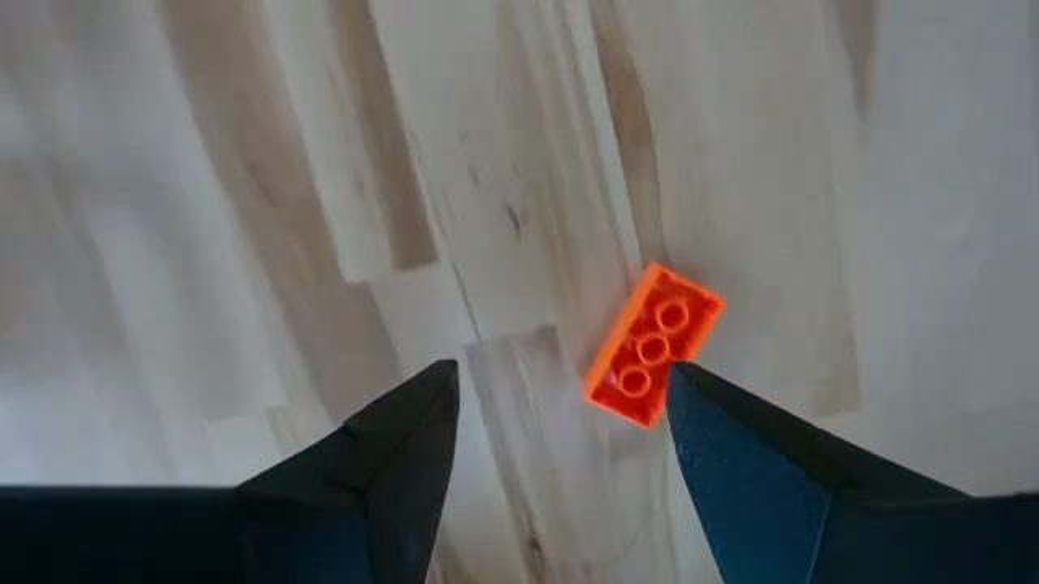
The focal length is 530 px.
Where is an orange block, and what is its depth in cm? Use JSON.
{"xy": [672, 309], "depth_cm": 22.0}
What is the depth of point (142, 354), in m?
0.242
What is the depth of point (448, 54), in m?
0.219
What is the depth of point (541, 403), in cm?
24.5
